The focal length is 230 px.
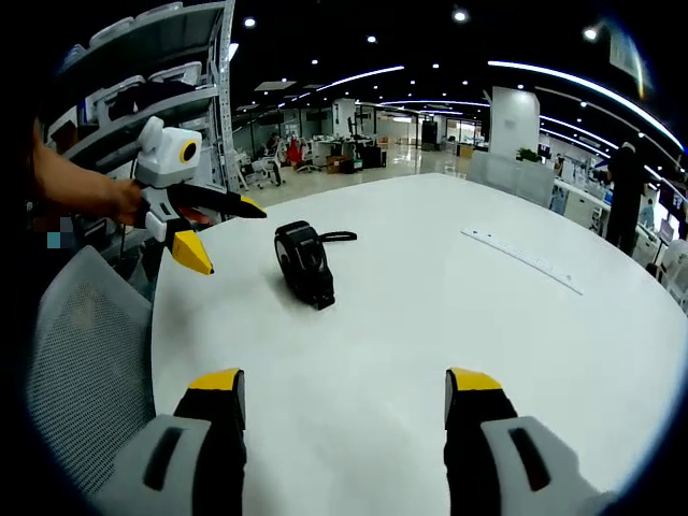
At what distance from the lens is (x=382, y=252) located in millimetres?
369

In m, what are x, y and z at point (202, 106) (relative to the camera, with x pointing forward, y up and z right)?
(0.819, 0.866, -0.792)

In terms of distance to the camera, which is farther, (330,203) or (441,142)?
(441,142)

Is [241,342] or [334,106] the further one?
[334,106]

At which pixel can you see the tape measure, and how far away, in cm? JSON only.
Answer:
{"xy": [302, 261], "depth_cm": 24.8}

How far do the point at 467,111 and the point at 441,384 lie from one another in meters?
6.908

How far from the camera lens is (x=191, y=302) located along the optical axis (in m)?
0.273

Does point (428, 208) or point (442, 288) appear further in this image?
point (428, 208)

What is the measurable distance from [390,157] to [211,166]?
488.4 cm

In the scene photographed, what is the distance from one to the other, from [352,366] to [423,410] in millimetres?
78

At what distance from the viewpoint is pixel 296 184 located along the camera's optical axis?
12.513ft

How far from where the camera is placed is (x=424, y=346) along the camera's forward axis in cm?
21.1

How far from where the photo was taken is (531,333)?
0.661 feet

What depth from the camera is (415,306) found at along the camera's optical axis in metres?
0.260

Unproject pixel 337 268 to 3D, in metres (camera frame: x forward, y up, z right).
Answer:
(0.334, -0.004, -0.016)

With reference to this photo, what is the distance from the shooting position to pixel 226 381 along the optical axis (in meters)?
0.073

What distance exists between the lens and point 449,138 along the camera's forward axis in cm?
493.7

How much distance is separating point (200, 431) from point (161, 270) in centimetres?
45.5
